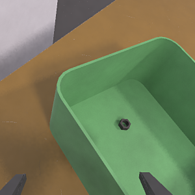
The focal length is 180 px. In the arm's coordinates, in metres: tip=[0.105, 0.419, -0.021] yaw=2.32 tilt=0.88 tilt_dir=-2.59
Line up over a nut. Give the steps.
Nut: pixel (126, 123)
Going straight down, the gripper lands at: (70, 182)
Offset right in the picture ≈ 0.070 m
Offset up in the picture ≈ 0.073 m
Picture right, in the arm's axes = (cos(yaw), sin(yaw)) = (cos(2.32), sin(2.32)) = (-0.681, 0.732)
Picture up, in the arm's axes = (-sin(yaw), cos(yaw)) = (-0.732, -0.681)
Move = offset right * picture right + offset up * picture up = 0.070 * (-0.681, 0.732) + 0.073 * (-0.732, -0.681) = (-0.101, 0.002) m
Goal = tip + move = (0.105, 0.419) + (-0.101, 0.002) = (0.004, 0.421) m
Length of the move = sqrt((-0.101)^2 + 0.002^2) = 0.101 m
Lined up already (within 0.02 m)? 0.101 >= 0.02, so no
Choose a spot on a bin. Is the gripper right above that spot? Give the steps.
Bin: pixel (166, 145)
Going straight down, the gripper lands at: (70, 182)
Offset right in the picture ≈ 0.124 m
Offset up in the picture ≈ 0.047 m
Picture right, in the arm's axes = (cos(yaw), sin(yaw)) = (cos(2.32), sin(2.32)) = (-0.681, 0.732)
Picture up, in the arm's axes = (-sin(yaw), cos(yaw)) = (-0.732, -0.681)
Move = offset right * picture right + offset up * picture up = 0.124 * (-0.681, 0.732) + 0.047 * (-0.732, -0.681) = (-0.119, 0.059) m
Goal = tip + move = (0.105, 0.419) + (-0.119, 0.059) = (-0.014, 0.478) m
Length of the move = sqrt((-0.119)^2 + 0.059^2) = 0.133 m
Lined up (within 0.02 m)? 0.133 >= 0.02, so no
